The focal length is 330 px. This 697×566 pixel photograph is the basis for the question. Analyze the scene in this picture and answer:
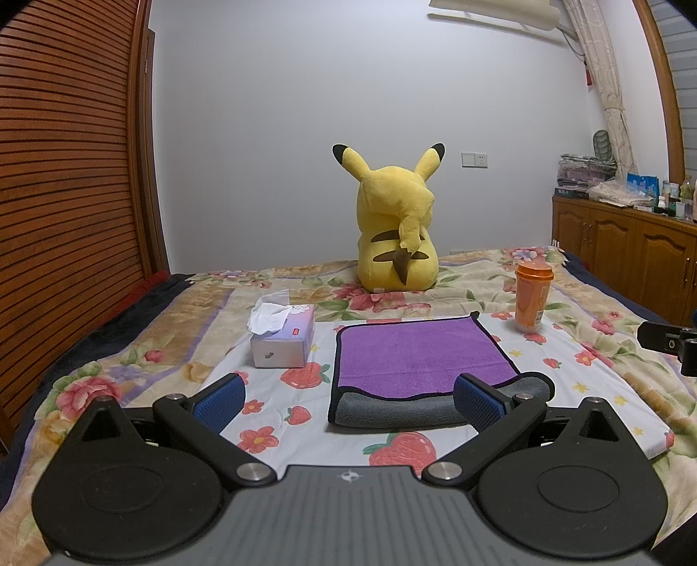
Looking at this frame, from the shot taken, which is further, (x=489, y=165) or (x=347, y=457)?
(x=489, y=165)

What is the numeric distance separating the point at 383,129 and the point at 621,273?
1.53m

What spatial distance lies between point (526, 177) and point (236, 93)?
1.87 m

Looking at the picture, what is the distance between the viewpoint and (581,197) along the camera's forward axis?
1.52 m

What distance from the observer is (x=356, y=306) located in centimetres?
82.3

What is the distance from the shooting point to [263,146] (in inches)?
66.05

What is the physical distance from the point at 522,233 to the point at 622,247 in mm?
758

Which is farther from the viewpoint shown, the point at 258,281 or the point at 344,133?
the point at 344,133

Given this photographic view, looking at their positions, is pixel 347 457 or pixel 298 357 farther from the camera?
pixel 298 357

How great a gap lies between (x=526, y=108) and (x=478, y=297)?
1637mm

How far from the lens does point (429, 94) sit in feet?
5.23

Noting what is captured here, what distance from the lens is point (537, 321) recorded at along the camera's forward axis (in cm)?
58.4

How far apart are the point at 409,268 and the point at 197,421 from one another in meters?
0.82

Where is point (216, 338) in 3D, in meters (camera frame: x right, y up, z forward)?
(-0.299, -0.081, 0.669)

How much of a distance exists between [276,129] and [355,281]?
1.20 m

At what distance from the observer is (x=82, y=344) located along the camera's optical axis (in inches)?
20.25

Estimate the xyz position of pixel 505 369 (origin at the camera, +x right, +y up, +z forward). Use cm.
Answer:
(24.8, -11.0, 47.6)

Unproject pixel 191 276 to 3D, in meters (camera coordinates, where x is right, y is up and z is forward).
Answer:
(-0.577, 0.089, 1.060)

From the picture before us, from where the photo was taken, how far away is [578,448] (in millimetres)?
58

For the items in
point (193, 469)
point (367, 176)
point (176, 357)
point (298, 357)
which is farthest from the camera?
point (367, 176)

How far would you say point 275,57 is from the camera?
4.844ft

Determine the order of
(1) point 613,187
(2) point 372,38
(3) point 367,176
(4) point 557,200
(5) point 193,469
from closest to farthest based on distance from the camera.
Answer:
(5) point 193,469, (3) point 367,176, (1) point 613,187, (2) point 372,38, (4) point 557,200

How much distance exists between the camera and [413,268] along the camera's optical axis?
0.87 metres
